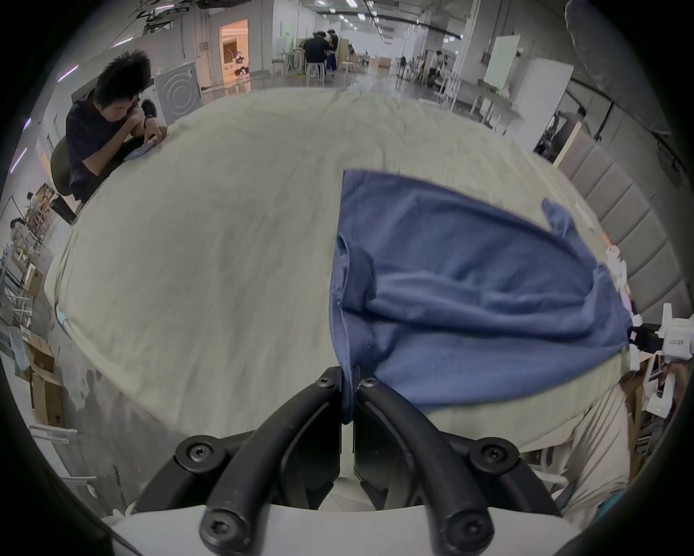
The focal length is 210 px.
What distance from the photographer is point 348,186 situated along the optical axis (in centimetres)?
23.5

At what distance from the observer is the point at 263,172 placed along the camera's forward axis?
0.842ft

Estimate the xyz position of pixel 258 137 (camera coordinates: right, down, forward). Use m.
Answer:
(-0.176, -0.282, 0.322)

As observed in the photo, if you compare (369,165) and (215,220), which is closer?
(215,220)

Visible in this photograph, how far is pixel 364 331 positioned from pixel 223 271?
139 millimetres

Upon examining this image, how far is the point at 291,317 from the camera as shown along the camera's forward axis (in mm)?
158

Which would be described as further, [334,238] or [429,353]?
[334,238]

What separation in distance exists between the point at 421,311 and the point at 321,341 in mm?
84

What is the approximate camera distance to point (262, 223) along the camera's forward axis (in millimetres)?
206

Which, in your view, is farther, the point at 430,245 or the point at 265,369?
the point at 430,245

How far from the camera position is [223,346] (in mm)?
139

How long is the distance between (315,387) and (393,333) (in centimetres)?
9.0

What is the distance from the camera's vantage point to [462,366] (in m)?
0.15

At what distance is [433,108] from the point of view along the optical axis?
63.3 cm

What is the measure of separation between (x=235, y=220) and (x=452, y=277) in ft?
0.79

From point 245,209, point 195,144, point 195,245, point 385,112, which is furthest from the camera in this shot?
point 385,112

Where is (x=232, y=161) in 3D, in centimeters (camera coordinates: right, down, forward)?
(-18.9, -19.4, 27.1)

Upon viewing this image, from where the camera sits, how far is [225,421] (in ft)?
0.36

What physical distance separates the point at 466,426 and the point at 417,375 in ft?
0.23

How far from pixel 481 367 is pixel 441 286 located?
3.29 inches

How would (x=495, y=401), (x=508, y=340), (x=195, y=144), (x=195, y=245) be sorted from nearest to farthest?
(x=495, y=401), (x=508, y=340), (x=195, y=245), (x=195, y=144)

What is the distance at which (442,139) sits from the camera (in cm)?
40.4

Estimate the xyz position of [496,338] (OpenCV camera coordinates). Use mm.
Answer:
(146, 58, 162)
